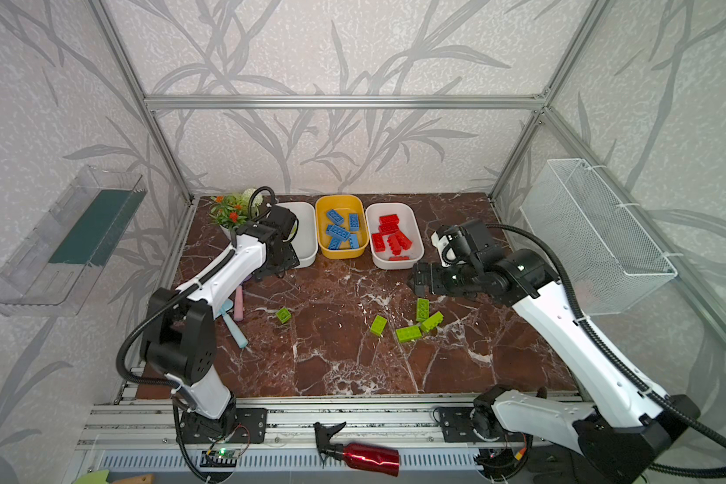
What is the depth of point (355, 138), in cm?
108.9
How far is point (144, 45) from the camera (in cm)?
85.1
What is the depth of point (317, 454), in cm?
70.3
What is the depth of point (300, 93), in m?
0.963
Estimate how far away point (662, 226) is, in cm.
65.4
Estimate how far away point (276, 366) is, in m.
0.840
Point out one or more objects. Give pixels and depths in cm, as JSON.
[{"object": "small green lego brick", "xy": [379, 324], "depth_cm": 89.9}, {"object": "red spray bottle", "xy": [352, 454], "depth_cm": 68.1}, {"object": "left circuit board", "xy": [226, 455], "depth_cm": 71.3}, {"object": "white wire mesh basket", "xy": [627, 271], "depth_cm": 59.8}]
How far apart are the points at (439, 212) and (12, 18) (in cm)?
119.9
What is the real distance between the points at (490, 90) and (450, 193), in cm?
41.1
